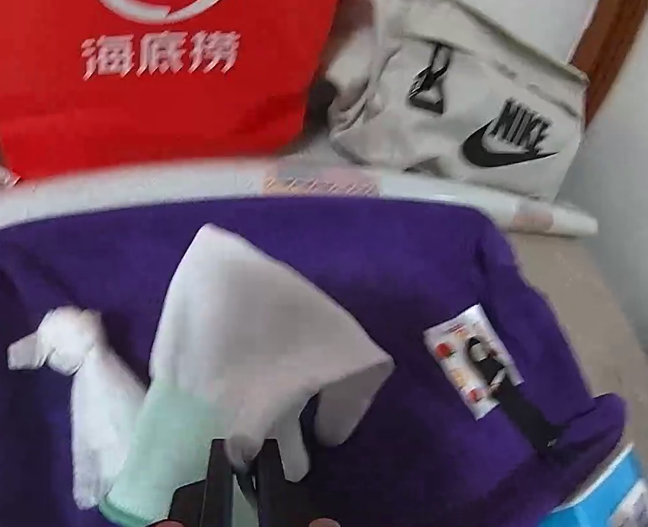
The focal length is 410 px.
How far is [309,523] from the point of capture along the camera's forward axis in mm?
72

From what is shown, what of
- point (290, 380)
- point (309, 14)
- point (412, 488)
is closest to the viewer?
point (290, 380)

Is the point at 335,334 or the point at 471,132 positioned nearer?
the point at 335,334

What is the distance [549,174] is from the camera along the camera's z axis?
388mm

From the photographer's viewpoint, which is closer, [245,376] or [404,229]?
[245,376]

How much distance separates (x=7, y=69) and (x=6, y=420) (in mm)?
207

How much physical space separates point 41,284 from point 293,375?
0.420ft

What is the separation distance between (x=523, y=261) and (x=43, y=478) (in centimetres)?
40.6

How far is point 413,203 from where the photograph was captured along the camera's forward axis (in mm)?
275

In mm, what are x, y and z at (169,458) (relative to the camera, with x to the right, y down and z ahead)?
(-52, 66, 118)

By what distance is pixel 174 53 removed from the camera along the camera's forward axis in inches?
8.57

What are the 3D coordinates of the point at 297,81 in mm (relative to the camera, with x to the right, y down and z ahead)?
(-13, -133, 274)

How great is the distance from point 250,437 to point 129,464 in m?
0.053

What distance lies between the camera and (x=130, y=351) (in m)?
0.165

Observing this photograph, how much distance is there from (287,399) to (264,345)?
2.2 centimetres

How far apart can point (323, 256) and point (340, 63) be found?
17.0cm

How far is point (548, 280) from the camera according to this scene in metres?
0.364

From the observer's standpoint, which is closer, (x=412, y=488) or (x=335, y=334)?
(x=335, y=334)

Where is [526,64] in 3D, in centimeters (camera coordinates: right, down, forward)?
(20.6, -20.3, 32.8)

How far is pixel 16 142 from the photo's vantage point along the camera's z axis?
0.207 m

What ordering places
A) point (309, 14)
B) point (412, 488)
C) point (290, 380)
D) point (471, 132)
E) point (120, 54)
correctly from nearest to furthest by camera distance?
1. point (290, 380)
2. point (412, 488)
3. point (120, 54)
4. point (309, 14)
5. point (471, 132)

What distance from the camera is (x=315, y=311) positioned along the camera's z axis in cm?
13.4

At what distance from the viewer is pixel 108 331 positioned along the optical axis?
167 millimetres
